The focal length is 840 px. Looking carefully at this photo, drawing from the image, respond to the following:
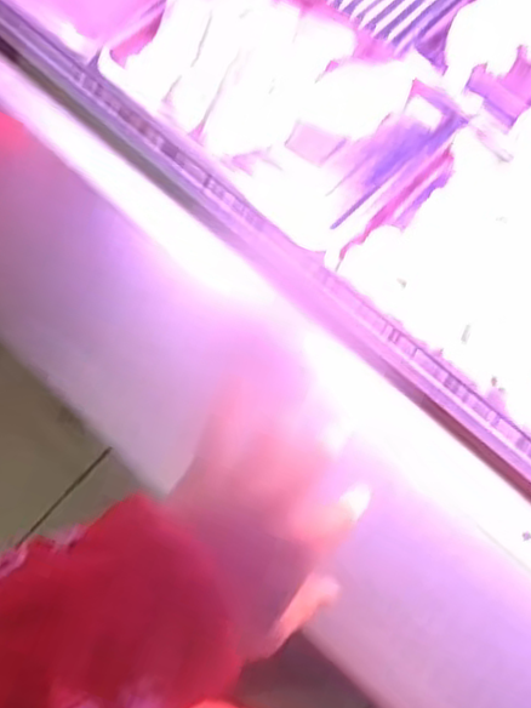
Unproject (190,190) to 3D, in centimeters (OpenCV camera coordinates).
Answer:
(-6.2, -13.7, 70.2)

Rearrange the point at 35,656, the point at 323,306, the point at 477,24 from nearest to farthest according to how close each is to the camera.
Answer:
the point at 35,656
the point at 323,306
the point at 477,24

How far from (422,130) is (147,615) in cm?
77.5

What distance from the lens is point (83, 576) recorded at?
39.2 cm

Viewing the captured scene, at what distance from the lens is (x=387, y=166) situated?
1.005 meters

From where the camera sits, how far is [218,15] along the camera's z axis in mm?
1061

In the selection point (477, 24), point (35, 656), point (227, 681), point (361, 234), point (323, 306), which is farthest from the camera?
point (477, 24)

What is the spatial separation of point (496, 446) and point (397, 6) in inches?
27.06

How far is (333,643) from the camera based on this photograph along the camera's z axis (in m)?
0.621

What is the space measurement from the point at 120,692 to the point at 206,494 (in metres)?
0.107

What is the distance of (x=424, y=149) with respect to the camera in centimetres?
100.2

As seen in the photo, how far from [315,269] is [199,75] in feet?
1.537

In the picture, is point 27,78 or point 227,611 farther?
point 27,78

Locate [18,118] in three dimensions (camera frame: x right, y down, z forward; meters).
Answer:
(-0.223, -0.214, 0.762)

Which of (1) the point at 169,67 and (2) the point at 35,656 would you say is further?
(1) the point at 169,67

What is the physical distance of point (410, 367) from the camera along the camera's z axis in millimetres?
658

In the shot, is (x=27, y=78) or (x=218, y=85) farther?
(x=218, y=85)

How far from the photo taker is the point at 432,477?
2.088 feet

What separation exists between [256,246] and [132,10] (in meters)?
0.471

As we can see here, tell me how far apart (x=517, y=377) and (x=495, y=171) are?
26.4 cm

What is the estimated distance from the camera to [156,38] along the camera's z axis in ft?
3.398

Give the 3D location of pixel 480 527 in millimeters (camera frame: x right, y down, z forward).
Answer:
(159, 128, 623)

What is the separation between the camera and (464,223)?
0.966 metres
